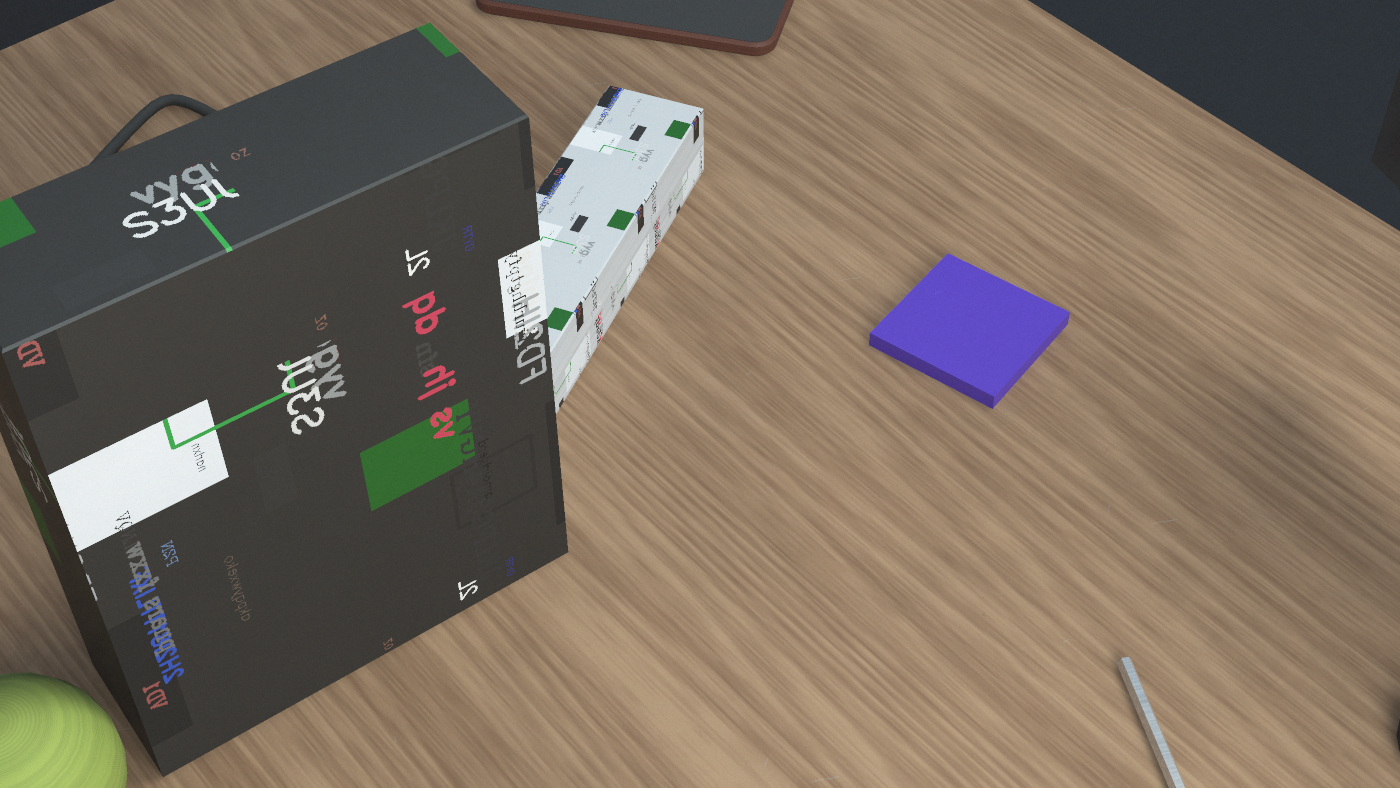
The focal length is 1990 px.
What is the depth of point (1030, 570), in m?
0.751
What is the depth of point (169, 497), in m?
0.609
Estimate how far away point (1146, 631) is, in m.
0.731
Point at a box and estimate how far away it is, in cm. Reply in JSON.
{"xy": [284, 385], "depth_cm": 60.9}
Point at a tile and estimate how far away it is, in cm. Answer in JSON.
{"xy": [969, 330], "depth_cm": 82.7}
